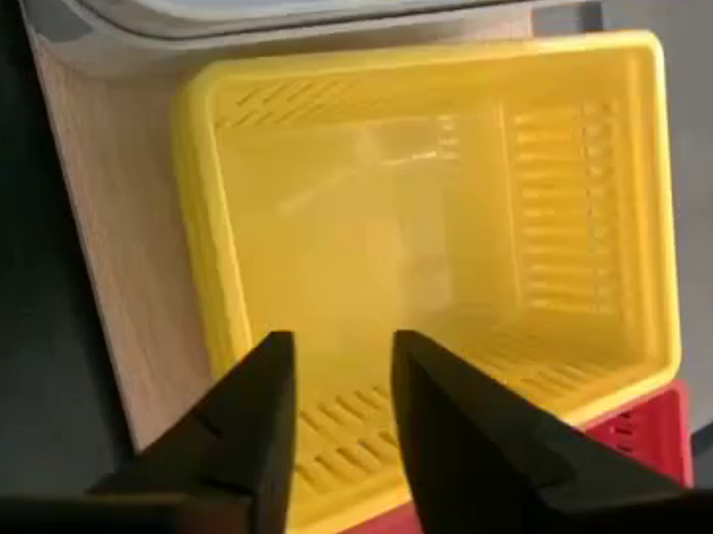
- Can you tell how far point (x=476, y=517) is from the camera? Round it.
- 7 centimeters.
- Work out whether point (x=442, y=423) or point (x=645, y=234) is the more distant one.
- Point (x=645, y=234), by depth.
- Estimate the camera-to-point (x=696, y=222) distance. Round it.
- Looks like 166 centimeters.
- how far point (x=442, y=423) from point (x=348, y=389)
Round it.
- About 15 centimeters, straight-line.
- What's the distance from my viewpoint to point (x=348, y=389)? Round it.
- 23 centimeters, roughly.
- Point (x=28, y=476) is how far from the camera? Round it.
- Roughly 23 centimeters.
